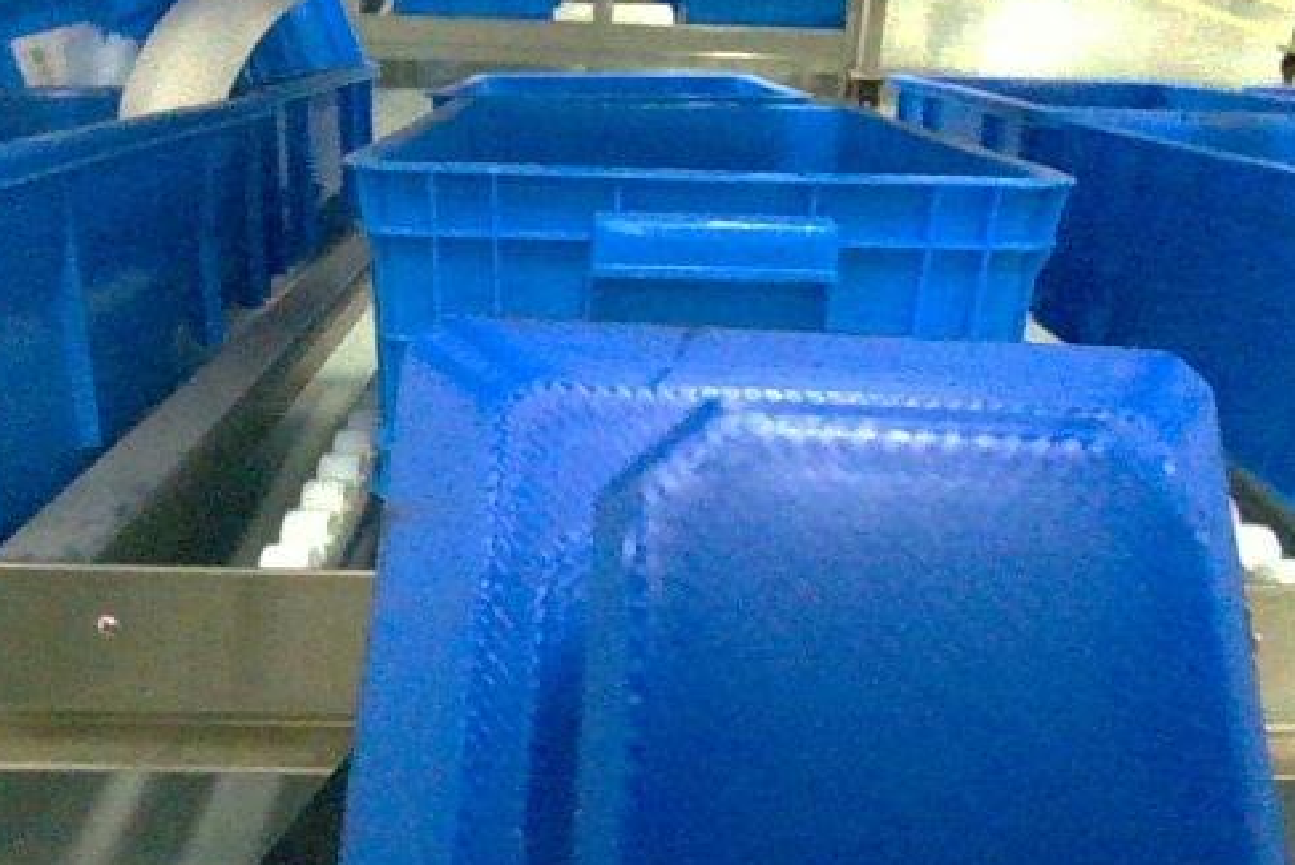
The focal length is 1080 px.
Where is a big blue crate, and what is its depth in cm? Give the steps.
Position in the image: (783, 216)
Edge pixels: (376, 258), (1068, 182)
Span in the image = √((1068 − 376)² + (258 − 182)²) = 696 px
Real span ≈ 30.2 cm
Distance from the camera = focal length × real span / span in the image = 1080 × 30.2 / 696 = 46.9 cm
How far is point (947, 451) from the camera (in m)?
0.070
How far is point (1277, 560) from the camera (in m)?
0.509
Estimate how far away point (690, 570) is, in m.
0.066
